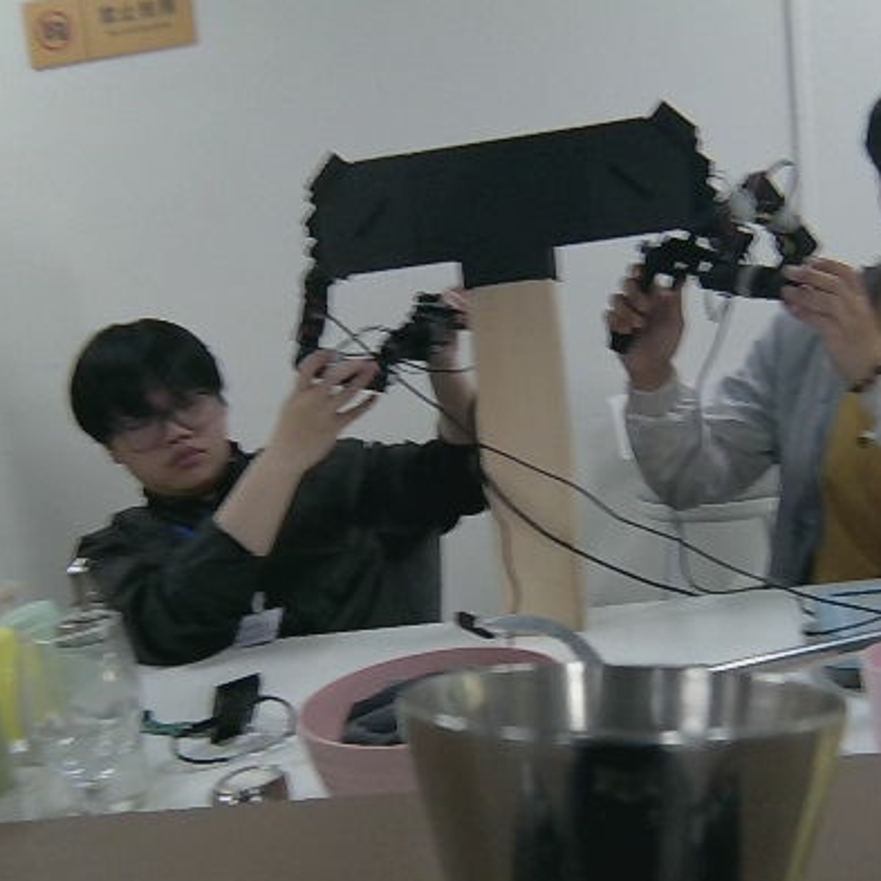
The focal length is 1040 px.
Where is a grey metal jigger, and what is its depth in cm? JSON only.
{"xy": [622, 814], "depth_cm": 17.4}
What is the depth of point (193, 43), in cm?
235.7
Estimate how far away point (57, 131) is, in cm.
241.3
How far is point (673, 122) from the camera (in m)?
1.062
